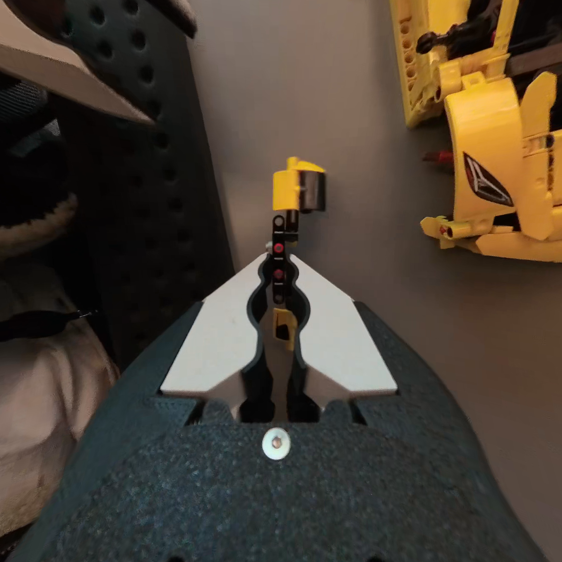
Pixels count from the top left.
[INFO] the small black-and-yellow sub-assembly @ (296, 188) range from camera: 133mm
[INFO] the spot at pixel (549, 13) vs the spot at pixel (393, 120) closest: the spot at pixel (549, 13)
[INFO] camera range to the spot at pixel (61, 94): 91mm
